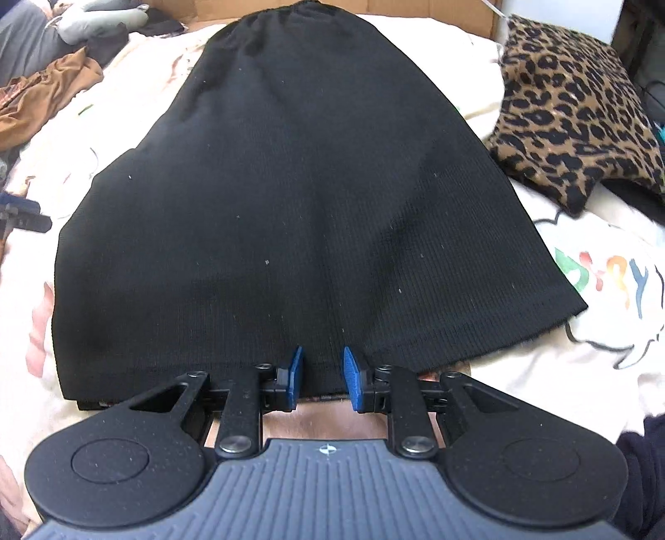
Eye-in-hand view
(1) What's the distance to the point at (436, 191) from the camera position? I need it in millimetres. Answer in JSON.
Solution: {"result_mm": 189}
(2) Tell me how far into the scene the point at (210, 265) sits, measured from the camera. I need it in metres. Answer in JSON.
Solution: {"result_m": 0.19}
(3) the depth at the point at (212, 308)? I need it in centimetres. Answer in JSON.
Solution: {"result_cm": 17}
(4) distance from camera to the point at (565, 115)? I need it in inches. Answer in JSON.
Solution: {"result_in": 7}
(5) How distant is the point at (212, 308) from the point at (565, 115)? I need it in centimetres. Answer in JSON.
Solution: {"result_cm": 33}
